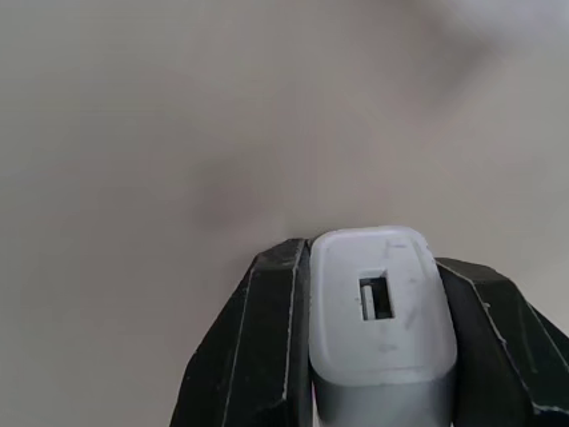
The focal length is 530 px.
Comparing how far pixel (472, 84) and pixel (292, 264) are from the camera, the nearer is pixel (292, 264).
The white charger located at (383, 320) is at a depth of 8.1 cm.
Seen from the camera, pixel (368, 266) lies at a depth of 9.0 cm.
